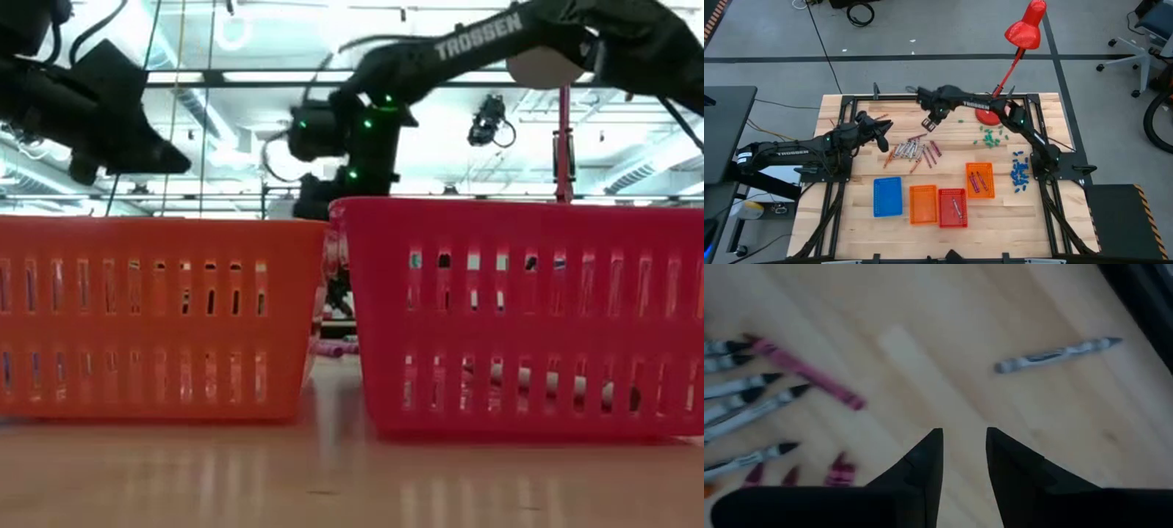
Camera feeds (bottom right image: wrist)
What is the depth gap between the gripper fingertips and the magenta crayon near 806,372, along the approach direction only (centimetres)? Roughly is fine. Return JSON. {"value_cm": 7}
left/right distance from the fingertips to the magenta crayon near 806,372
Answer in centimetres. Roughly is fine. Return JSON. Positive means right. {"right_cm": -10}
